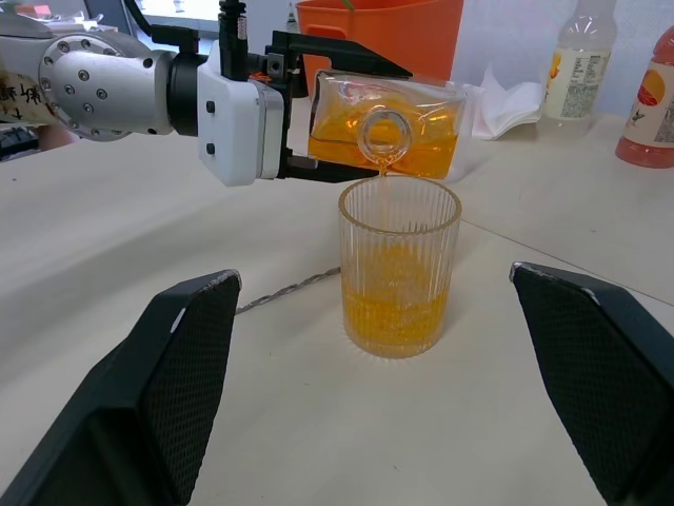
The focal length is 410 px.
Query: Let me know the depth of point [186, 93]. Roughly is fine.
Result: I'd say 0.23m.
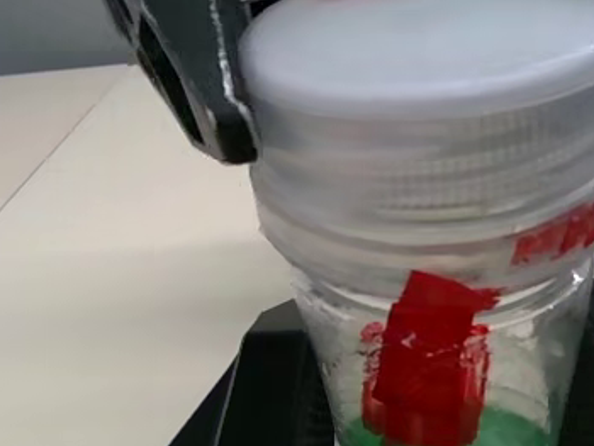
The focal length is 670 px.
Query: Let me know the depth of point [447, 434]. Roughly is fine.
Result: I'd say 0.07m.
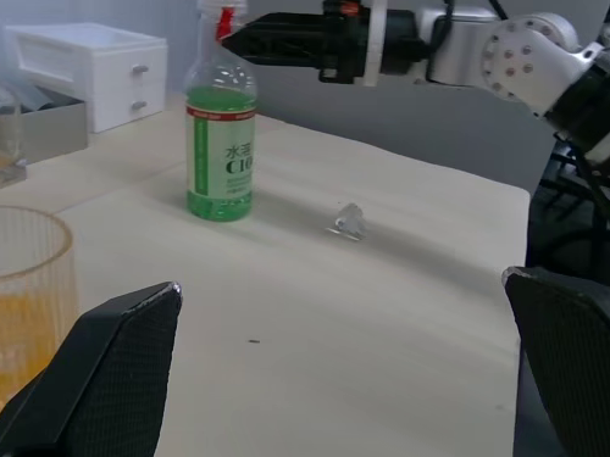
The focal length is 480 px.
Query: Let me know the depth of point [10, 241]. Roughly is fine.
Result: I'd say 0.23m.
